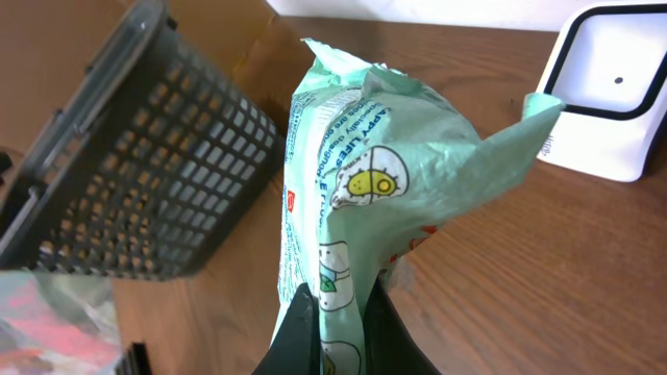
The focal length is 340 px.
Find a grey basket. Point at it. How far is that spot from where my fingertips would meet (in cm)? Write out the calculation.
Where the fingertips would meet: at (329, 310), depth ≈ 9.5 cm
Grey basket: at (151, 161), depth ≈ 44.9 cm
Forward = object depth − fingertip depth = 44.9 − 9.5 = 35.4 cm
Right of the fingertips ≈ -23.8 cm
Down from the fingertips ≈ -6.7 cm
Distance = √(forward² + right² + down²) = √(35.4² + (-23.8)² + (-6.7)²) = 43.2 cm
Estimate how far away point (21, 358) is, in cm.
87.1
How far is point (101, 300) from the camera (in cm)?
93.2
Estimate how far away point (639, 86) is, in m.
0.24
